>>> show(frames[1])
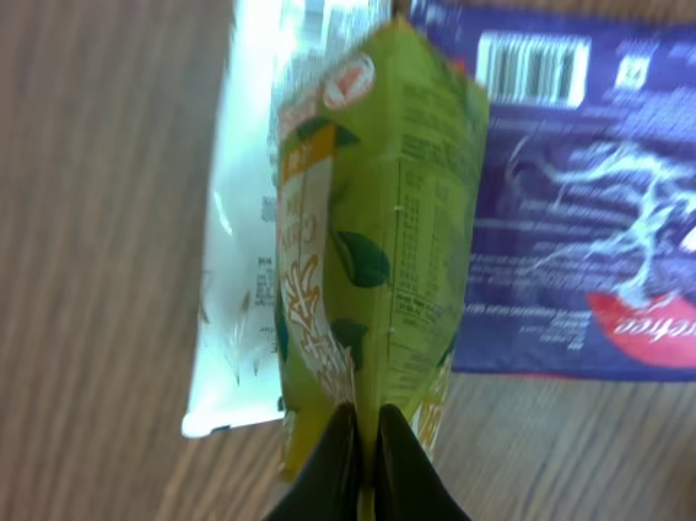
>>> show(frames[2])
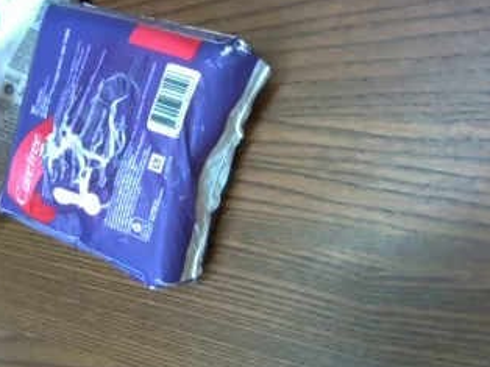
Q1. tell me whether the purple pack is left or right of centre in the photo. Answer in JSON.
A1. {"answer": "left"}

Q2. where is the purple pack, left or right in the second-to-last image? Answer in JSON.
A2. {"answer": "right"}

